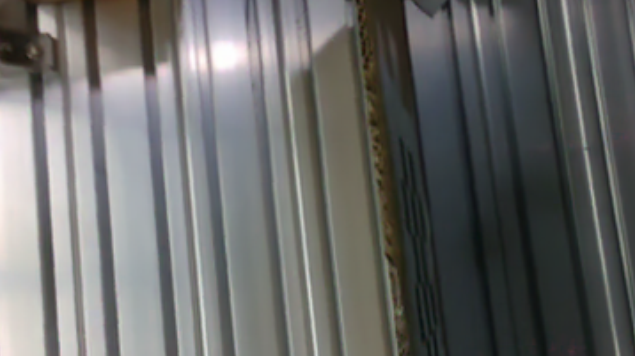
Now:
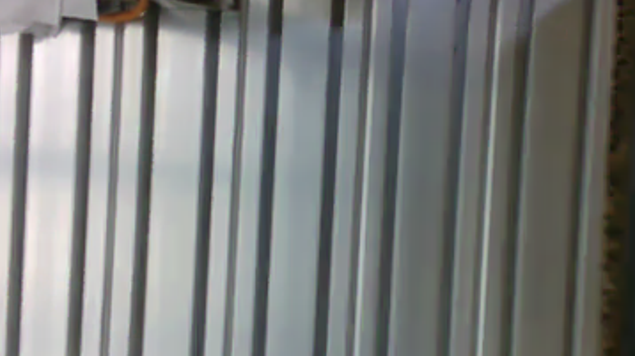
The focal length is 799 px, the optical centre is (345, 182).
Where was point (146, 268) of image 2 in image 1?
out of view
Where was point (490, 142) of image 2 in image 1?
[295, 155]
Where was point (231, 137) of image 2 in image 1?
[67, 182]
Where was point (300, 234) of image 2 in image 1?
[144, 258]
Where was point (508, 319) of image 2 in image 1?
[336, 300]
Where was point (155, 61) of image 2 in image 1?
out of view
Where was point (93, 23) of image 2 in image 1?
out of view
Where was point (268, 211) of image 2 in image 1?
[111, 243]
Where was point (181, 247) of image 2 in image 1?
[32, 289]
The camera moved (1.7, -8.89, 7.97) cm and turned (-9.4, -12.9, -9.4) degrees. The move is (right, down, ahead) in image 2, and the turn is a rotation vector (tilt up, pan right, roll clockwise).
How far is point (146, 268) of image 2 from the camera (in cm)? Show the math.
Match in image 1: out of view, so can't triangulate
Estimated depth ≈ 52.1 cm
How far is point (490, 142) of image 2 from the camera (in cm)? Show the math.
Match in image 1: (295, 155)
Lens distortion: small
Corrected for the turn = (295, 155) rotated by (9.4, 12.9, 9.4) degrees = (493, 28)
Parallax in y = 28 - 142 = -114 px
Pixels from centre = 28 - 182 = -154 px
Depth = (focal length * move down - pixels from centre * move ahead) / parallax = (799 * (-8.89) - (-154) * 7.97) / (-114) = (-7103.11 - (-1227.38)) / (-114) = -5875.73 / (-114) = 51.5 cm
